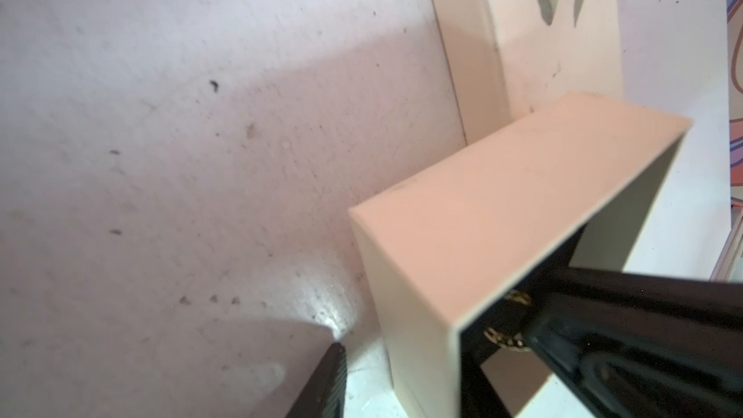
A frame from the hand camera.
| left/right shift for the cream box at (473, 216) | 1.7 cm right |
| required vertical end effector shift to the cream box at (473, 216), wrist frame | 5.4 cm up |
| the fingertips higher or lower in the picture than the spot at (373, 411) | higher |
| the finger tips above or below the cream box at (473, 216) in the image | below |
